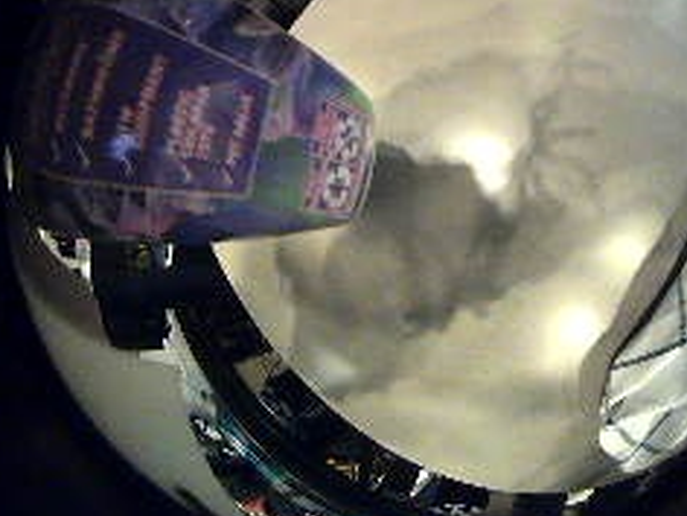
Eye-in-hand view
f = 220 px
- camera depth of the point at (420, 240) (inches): 5
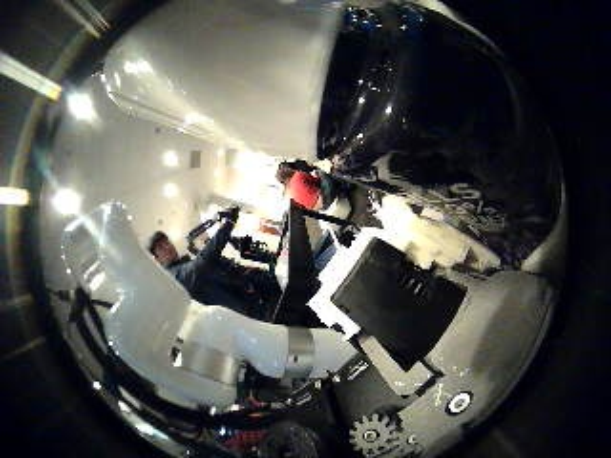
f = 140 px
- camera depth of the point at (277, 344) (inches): 7
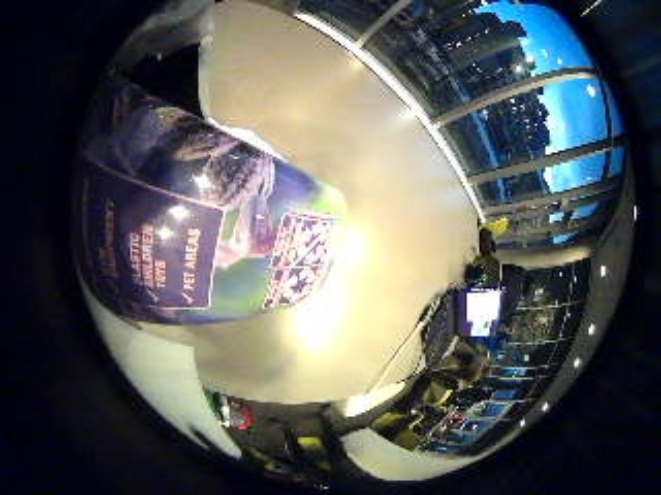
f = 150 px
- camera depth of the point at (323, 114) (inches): 12
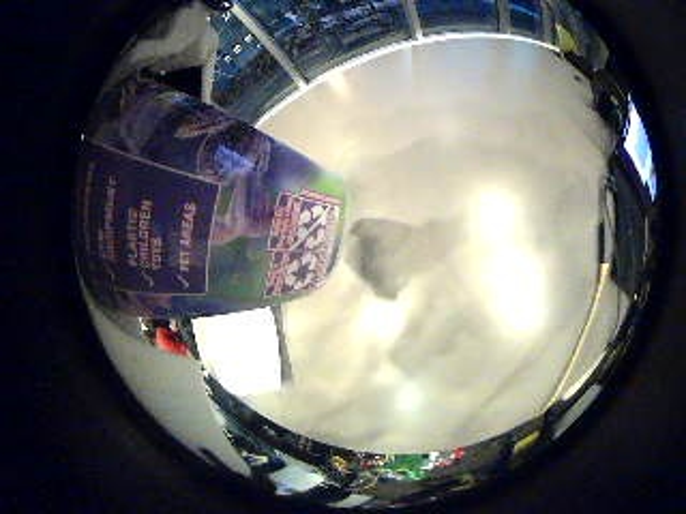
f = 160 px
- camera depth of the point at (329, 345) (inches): 7
